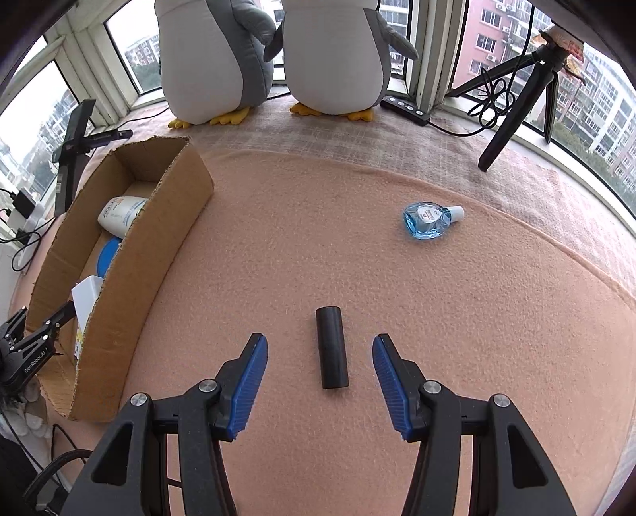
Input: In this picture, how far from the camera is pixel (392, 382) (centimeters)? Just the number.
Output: 8.2
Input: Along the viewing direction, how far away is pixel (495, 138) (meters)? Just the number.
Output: 0.180
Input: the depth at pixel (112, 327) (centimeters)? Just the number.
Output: 12.9
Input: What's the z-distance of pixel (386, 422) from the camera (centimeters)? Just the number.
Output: 13.5
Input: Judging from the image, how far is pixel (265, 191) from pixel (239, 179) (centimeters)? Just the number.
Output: 3.7
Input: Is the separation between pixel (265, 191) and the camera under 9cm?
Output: no
